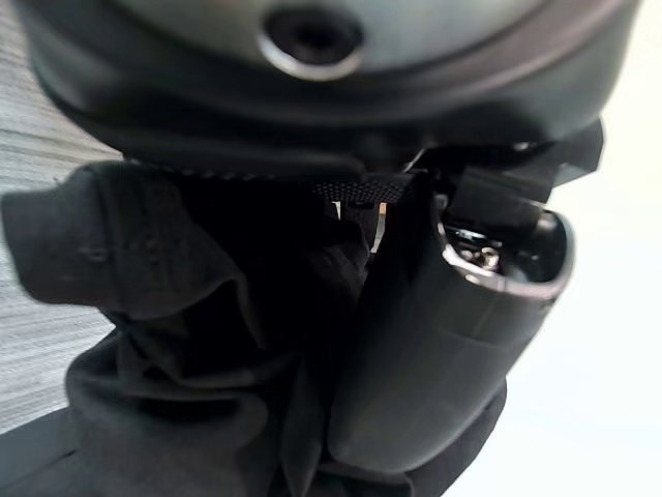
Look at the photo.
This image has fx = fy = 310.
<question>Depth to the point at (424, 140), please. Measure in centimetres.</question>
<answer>About 6 centimeters</answer>
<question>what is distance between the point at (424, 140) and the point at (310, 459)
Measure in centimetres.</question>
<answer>About 8 centimeters</answer>
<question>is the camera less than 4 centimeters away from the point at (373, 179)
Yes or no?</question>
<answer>No</answer>
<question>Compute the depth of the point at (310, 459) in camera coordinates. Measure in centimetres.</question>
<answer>About 8 centimeters</answer>
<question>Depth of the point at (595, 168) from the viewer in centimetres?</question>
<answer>About 6 centimeters</answer>
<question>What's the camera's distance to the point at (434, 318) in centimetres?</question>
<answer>About 6 centimeters</answer>
